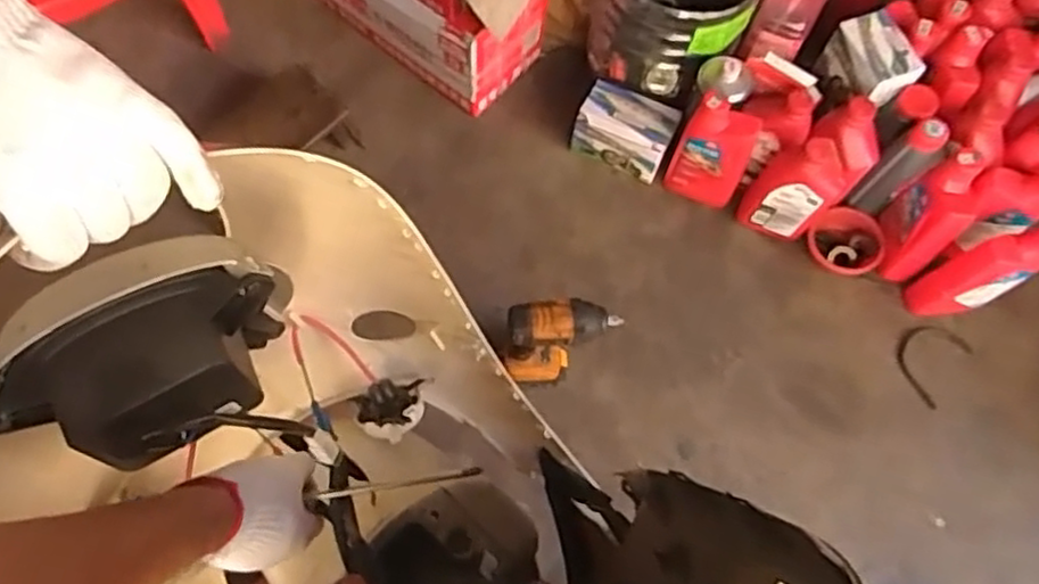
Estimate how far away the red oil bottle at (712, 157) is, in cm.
124.6
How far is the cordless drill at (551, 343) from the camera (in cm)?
112.2
